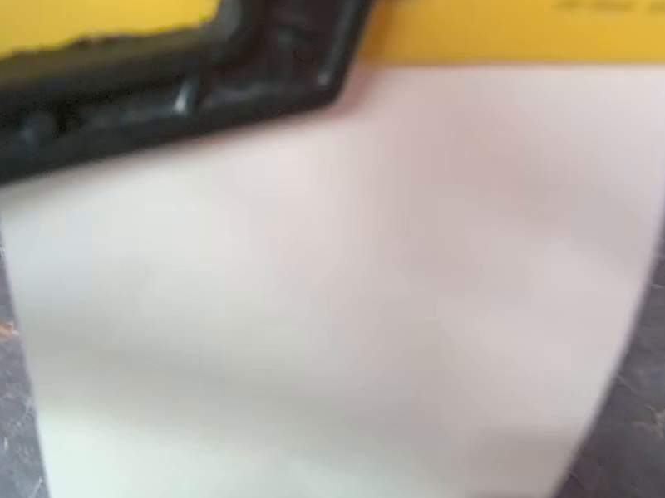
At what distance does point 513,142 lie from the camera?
0.079 meters

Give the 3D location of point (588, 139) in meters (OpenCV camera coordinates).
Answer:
(0.034, -0.014, 0.083)

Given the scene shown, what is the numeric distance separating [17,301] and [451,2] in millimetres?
59

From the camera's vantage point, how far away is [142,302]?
0.067 meters

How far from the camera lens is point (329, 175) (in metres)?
0.070

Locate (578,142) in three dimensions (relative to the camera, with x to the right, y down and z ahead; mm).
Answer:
(32, -14, 82)

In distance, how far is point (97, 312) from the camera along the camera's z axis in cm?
6.5

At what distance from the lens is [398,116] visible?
0.071m

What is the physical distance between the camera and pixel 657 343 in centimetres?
19.7

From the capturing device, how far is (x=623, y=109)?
83 millimetres

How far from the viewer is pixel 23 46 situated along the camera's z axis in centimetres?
4.8

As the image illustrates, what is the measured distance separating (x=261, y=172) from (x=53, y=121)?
25 millimetres

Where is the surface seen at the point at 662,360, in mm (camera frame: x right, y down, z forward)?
(100, 33, 195)

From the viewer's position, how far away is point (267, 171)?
66mm

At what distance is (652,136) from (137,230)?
2.82 inches
